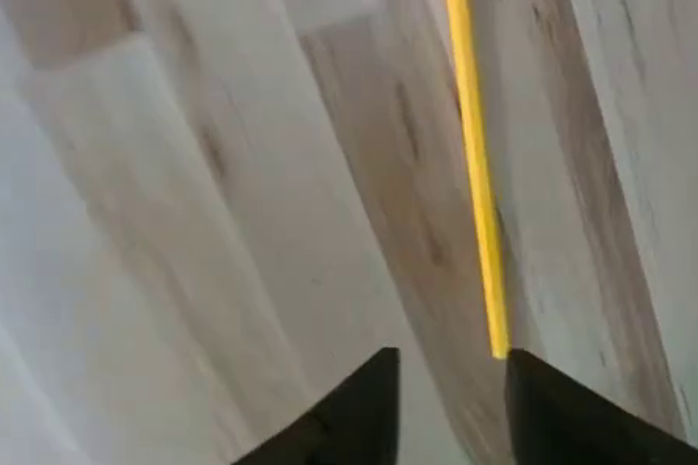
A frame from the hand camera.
the yellow stick near 462,33 offset from the fingertips along pointing direction	9 centimetres
EE vertical move in image to aim at the yellow stick near 462,33	Up
